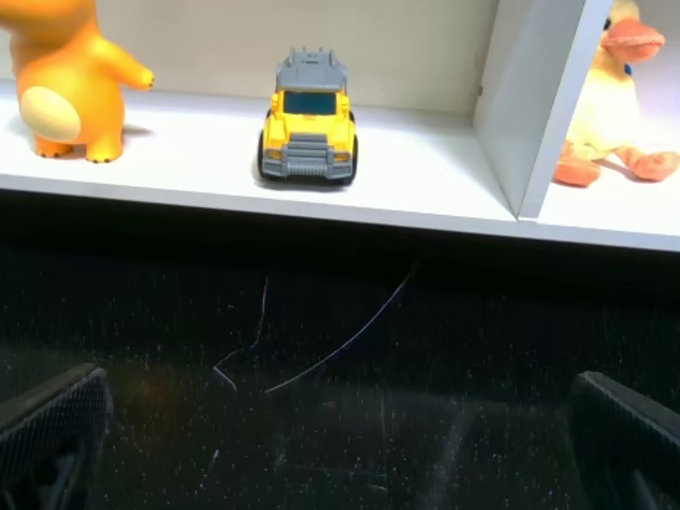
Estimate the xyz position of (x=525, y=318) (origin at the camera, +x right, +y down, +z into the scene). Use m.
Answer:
(0.138, 0.047, 0.365)

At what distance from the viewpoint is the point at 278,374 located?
0.301 m

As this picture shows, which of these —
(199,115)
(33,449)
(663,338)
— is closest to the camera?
(33,449)

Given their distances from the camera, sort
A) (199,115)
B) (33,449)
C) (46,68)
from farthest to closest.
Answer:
(199,115)
(46,68)
(33,449)

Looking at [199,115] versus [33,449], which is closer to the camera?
[33,449]

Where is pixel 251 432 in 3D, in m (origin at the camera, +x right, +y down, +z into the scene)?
(-0.049, 0.100, 0.263)

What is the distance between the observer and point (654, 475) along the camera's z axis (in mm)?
75

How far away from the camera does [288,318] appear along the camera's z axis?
0.344 m

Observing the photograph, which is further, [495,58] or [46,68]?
[495,58]

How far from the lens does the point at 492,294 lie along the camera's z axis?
0.386m

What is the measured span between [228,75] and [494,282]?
30.6cm

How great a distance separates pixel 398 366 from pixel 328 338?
0.051 meters

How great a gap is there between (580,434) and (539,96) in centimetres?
23.9

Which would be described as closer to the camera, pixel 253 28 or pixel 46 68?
pixel 46 68

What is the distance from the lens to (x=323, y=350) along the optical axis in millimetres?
320

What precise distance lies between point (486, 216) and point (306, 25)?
245 millimetres

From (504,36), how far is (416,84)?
9.2cm

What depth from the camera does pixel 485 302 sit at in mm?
376

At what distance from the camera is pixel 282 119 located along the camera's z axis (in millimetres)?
289

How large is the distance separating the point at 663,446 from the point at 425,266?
1.108 feet

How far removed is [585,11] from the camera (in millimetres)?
239

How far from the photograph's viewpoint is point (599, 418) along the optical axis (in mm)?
88

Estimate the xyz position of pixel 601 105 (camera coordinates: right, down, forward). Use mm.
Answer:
(182, -105, 343)
